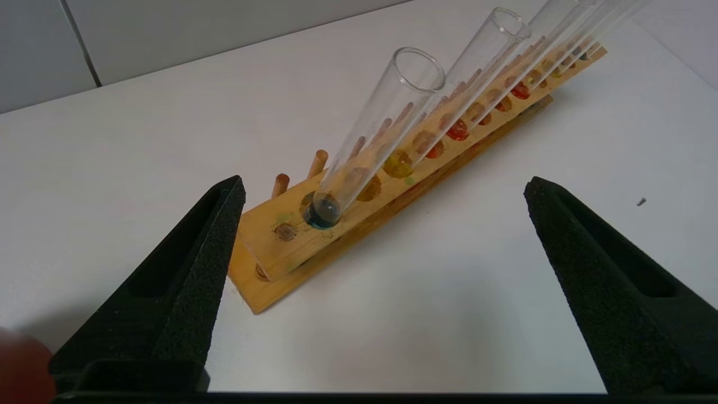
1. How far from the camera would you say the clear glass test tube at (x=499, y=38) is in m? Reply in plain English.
The image puts the clear glass test tube at (x=499, y=38) at a depth of 0.133 meters.
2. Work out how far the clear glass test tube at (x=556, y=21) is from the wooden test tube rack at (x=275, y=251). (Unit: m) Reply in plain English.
Going straight from the clear glass test tube at (x=556, y=21) to the wooden test tube rack at (x=275, y=251) covers 0.180 meters.
